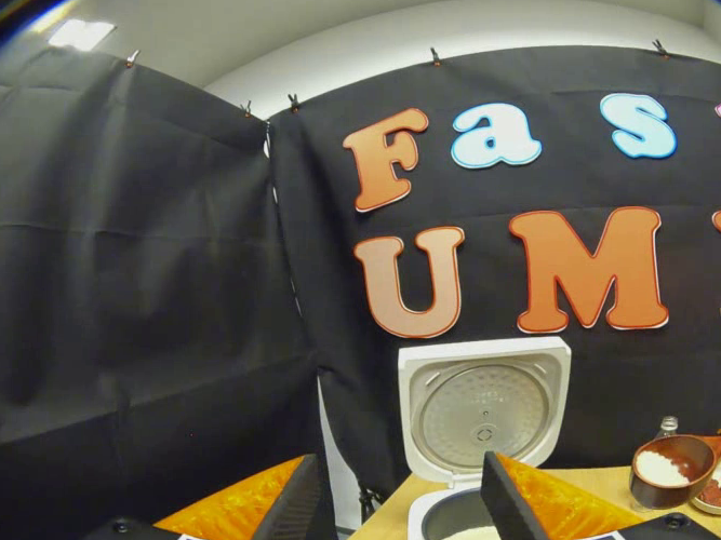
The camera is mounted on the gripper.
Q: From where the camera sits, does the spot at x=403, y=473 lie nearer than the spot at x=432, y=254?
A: no
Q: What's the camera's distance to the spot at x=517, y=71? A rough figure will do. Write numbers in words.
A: seventy-seven centimetres
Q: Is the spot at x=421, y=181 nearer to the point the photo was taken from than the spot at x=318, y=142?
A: yes
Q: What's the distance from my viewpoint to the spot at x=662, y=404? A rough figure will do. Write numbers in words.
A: fifty-one centimetres
